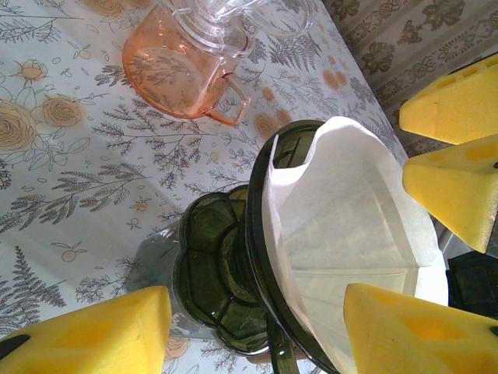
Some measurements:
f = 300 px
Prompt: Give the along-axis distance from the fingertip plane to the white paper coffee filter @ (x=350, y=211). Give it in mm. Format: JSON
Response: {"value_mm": 72}

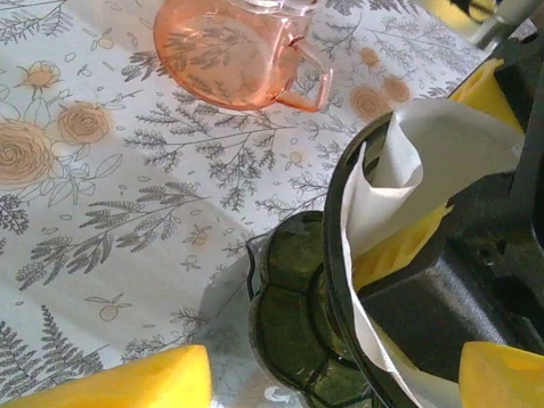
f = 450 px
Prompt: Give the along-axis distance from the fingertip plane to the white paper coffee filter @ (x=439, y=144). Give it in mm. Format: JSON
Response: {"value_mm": 76}

